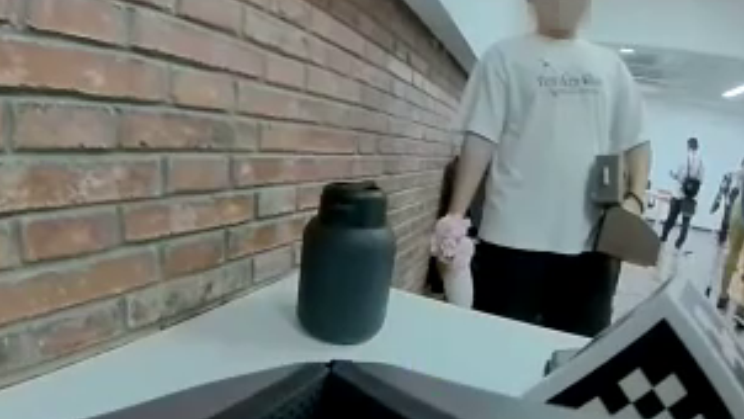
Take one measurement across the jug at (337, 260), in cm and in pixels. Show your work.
True size ≈ 12.9 cm
Endpoints: (300, 257), (393, 266)
Size in the image = √((393 − 300)² + (266 − 257)²) = 93 px
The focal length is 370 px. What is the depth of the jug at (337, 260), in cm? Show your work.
Depth = focal length × true size ÷ size in the image = 370 × 12.9 ÷ 93 = 51.3 cm
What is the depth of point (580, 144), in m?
0.871
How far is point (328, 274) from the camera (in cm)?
48.4
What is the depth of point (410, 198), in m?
1.355
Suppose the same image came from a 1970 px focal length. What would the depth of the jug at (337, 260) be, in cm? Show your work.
Depth = focal length × true size ÷ size in the image = 1970 × 12.9 ÷ 93 = 273.3 cm
